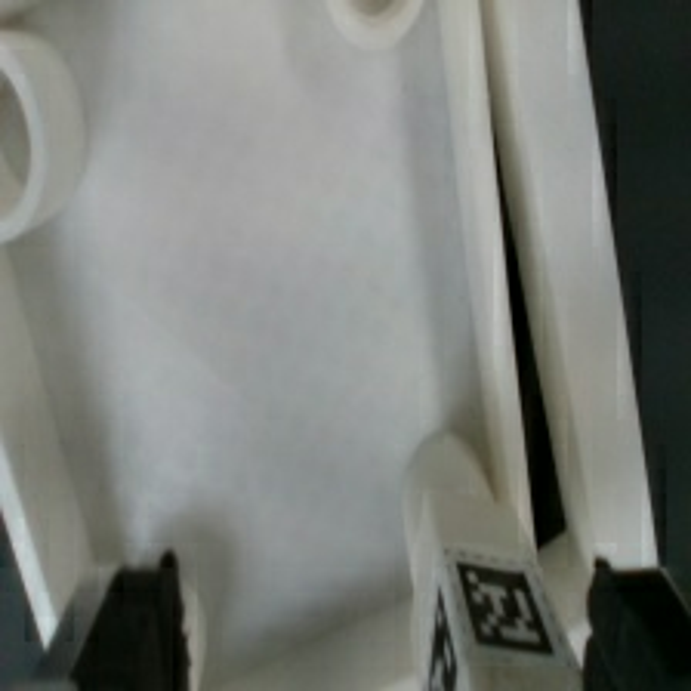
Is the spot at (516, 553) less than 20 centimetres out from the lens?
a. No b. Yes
b.
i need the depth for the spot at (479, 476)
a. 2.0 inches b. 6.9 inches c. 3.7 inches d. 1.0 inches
b.
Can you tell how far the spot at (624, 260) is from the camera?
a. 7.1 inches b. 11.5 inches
a.
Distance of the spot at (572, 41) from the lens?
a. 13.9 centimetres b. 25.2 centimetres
a.
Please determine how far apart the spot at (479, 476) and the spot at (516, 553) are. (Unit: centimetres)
3.1 centimetres.
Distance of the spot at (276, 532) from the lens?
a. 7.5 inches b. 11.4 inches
a.
